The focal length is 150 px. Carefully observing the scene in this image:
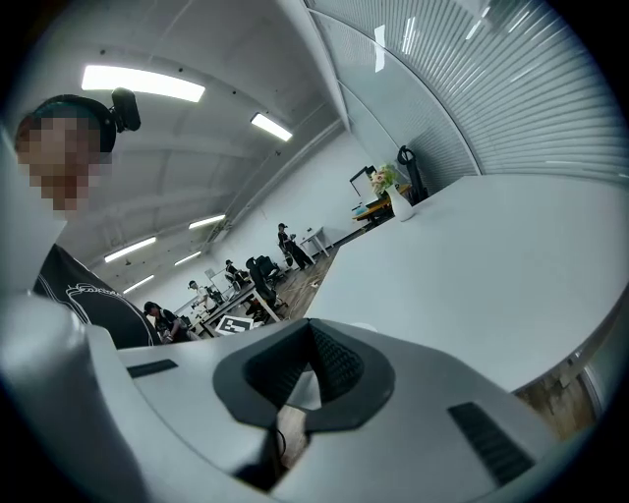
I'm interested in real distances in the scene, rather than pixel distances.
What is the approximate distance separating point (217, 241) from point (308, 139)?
5.546 meters

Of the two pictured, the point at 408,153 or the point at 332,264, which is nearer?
the point at 332,264

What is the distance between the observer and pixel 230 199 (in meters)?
4.848

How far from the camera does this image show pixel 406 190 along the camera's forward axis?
5.605ft

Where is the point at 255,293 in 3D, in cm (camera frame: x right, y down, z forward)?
(-96.2, 72.9, 228.2)

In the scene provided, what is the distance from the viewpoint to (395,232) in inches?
27.32

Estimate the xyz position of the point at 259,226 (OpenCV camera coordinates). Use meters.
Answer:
(-1.984, -0.824, 5.254)

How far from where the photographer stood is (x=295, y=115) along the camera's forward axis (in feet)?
10.060

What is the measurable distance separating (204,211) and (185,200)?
1071 millimetres

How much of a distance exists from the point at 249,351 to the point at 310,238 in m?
4.271

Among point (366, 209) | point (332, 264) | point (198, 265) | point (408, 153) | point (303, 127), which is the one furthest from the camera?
point (198, 265)

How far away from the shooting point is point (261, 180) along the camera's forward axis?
4.354 m

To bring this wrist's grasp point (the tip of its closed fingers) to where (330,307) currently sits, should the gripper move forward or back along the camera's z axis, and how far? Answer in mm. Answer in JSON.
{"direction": "forward", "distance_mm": 390}

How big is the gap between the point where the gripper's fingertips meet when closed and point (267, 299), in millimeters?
2619

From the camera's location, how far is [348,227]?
14.458 ft

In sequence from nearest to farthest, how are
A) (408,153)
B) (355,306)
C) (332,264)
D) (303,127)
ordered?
1. (355,306)
2. (332,264)
3. (408,153)
4. (303,127)

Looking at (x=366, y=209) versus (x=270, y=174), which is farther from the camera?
(x=270, y=174)

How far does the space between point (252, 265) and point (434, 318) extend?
2689mm

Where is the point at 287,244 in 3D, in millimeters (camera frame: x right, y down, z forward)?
(-753, -133, 4189)

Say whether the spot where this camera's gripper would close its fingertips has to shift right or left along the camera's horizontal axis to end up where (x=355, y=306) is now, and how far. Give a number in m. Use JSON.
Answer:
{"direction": "right", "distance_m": 0.131}

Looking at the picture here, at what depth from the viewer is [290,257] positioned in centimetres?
443.4

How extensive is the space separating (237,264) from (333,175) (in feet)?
17.591

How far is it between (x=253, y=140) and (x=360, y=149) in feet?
9.475

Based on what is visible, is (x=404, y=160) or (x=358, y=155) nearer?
(x=404, y=160)

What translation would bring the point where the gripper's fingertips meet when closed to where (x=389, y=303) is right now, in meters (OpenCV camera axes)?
(0.197, 0.084, 0.230)

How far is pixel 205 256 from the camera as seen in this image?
18.855 ft

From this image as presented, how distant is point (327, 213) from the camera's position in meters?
4.447
